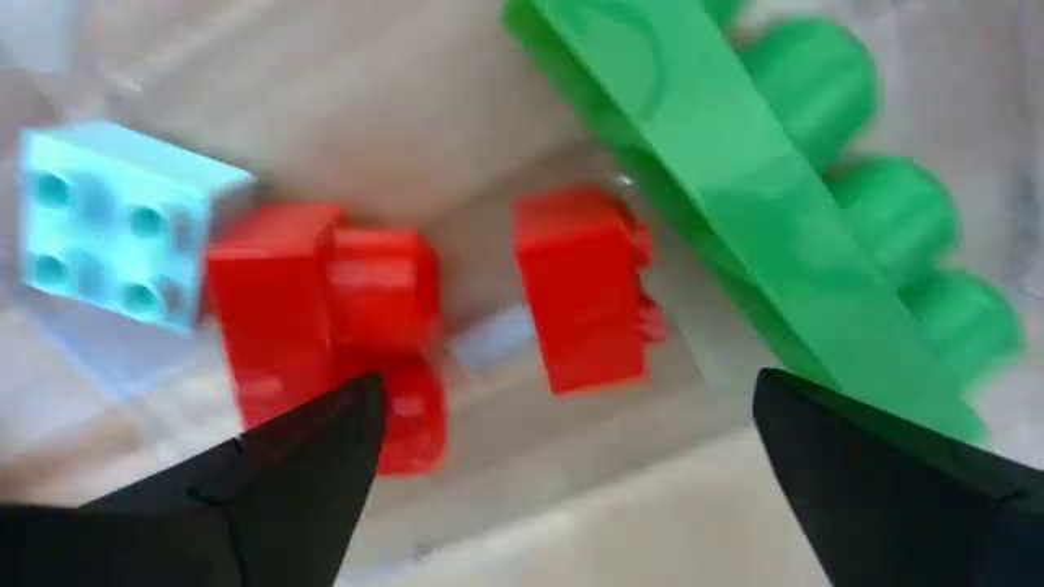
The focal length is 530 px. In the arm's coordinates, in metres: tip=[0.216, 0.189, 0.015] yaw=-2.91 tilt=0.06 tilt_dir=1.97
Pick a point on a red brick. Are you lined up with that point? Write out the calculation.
Red brick: pixel (575, 292)
Spot straight below the gripper: (565, 330)
Gap right in the picture ≈ -0.001 m
Gap up in the picture ≈ 0.025 m
Picture right, in the arm's axes = (cos(yaw), sin(yaw)) = (cos(-2.91), sin(-2.91)) = (-0.973, -0.230)
Picture up, in the arm's axes = (-sin(yaw), cos(yaw)) = (0.230, -0.973)
Move = gap right * picture right + gap up * picture up = -0.001 * (-0.973, -0.230) + 0.025 * (0.230, -0.973) = (0.007, -0.024) m
Goal = tip + move = (0.216, 0.189) + (0.007, -0.024) = (0.223, 0.165) m
Length of the move = sqrt(0.007^2 + (-0.024)^2) = 0.025 m
Lined up (within 0.02 m)? 0.025 >= 0.02, so no
